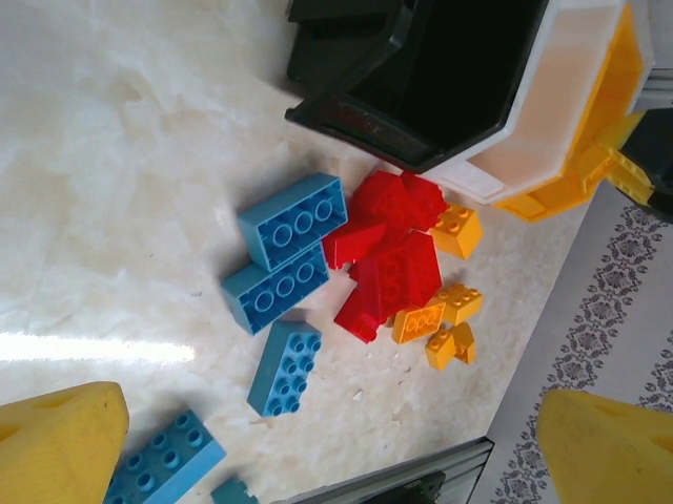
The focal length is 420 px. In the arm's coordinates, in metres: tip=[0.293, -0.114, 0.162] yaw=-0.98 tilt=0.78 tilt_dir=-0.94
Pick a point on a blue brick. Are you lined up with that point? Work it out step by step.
Blue brick: at (158, 475)
Spot straight below the gripper: (107, 233)
Gap right in the picture ≈ -0.009 m (measured parallel to the ground, though from here the point appears right of the landing spot)
Gap up in the picture ≈ -0.136 m
Picture right, in the arm's axes = (cos(yaw), sin(yaw)) = (cos(-0.98), sin(-0.98)) = (0.557, -0.830)
Picture up, in the arm's axes = (-sin(yaw), cos(yaw)) = (0.830, 0.557)
Move = gap right × picture right + gap up × picture up = -0.009 × (0.557, -0.830) + (-0.136) × (0.830, 0.557) = (-0.118, -0.068) m
Goal = tip + move = (0.293, -0.114) + (-0.118, -0.068) = (0.175, -0.182) m
Distance to move = √((-0.118)² + (-0.068)²) = 0.136 m
Lined up (within 0.02 m)? 0.136 ≥ 0.02, so no
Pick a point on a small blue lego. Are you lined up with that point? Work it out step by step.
Small blue lego: at (292, 343)
Spot straight below the gripper: (107, 233)
Gap right in the picture ≈ 0.089 m
Gap up in the picture ≈ -0.096 m
Picture right, in the arm's axes = (cos(yaw), sin(yaw)) = (cos(-0.98), sin(-0.98)) = (0.557, -0.830)
Picture up, in the arm's axes = (-sin(yaw), cos(yaw)) = (0.830, 0.557)
Move = gap right × picture right + gap up × picture up = 0.089 × (0.557, -0.830) + (-0.096) × (0.830, 0.557) = (-0.030, -0.127) m
Goal = tip + move = (0.293, -0.114) + (-0.030, -0.127) = (0.263, -0.241) m
Distance to move = √((-0.030)² + (-0.127)²) = 0.130 m
Lined up (within 0.02 m)? 0.130 ≥ 0.02, so no
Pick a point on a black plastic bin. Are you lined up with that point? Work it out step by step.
Black plastic bin: at (412, 81)
Spot straight below the gripper: (107, 233)
Gap right in the picture ≈ 0.208 m
Gap up in the picture ≈ 0.062 m
Picture right, in the arm's axes = (cos(yaw), sin(yaw)) = (cos(-0.98), sin(-0.98)) = (0.557, -0.830)
Picture up, in the arm's axes = (-sin(yaw), cos(yaw)) = (0.830, 0.557)
Move = gap right × picture right + gap up × picture up = 0.208 × (0.557, -0.830) + 0.062 × (0.830, 0.557) = (0.167, -0.138) m
Goal = tip + move = (0.293, -0.114) + (0.167, -0.138) = (0.460, -0.252) m
Distance to move = √(0.167² + (-0.138)²) = 0.217 m
Lined up (within 0.02 m)? 0.217 ≥ 0.02, so no
